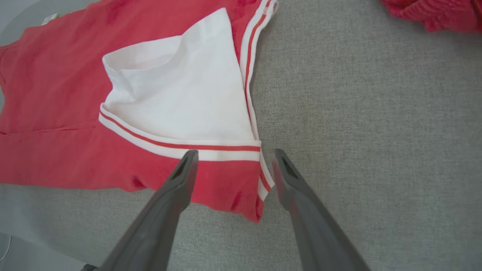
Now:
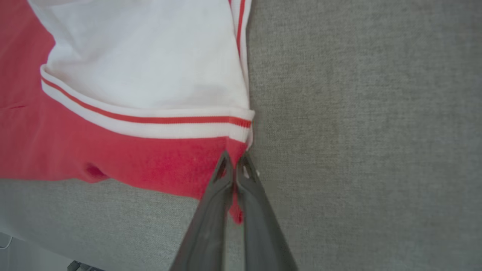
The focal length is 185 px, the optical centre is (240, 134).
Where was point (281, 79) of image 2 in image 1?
[273, 122]
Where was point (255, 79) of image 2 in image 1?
[256, 122]
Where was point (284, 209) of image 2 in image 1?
[274, 215]
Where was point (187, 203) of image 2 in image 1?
[202, 210]
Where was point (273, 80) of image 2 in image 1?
[268, 123]
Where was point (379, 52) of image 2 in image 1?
[338, 108]
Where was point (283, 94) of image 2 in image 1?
[274, 133]
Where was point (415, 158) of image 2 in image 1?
[363, 181]
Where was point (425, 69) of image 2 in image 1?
[368, 120]
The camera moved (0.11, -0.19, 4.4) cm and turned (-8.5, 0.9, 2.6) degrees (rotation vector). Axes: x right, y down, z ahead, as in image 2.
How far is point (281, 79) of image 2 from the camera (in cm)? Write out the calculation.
Match in image 1: (273, 122)
Lens distortion: small
Corrected for the turn = (273, 122) rotated by (8.5, -0.9, -2.6) degrees = (269, 93)
Shift in y = 93 - 79 = 14 px
Pixels from centre = 93 - 134 = -41 px
Depth = (focal length * move down - pixels from centre * move ahead) / shift = (185 * (-0.19) - (-41) * 4.4) / 14 = (-35.15 - (-180.4)) / 14 = 145.25 / 14 = 10.4 cm
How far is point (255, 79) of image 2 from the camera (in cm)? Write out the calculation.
Match in image 1: (256, 122)
Lens distortion: small
Corrected for the turn = (256, 122) rotated by (8.5, -0.9, -2.6) degrees = (252, 93)
Shift in y = 93 - 79 = 14 px
Pixels from centre = 93 - 134 = -41 px
Depth = (focal length * move down - pixels from centre * move ahead) / shift = (185 * (-0.19) - (-41) * 4.4) / 14 = (-35.15 - (-180.4)) / 14 = 145.25 / 14 = 10.4 cm
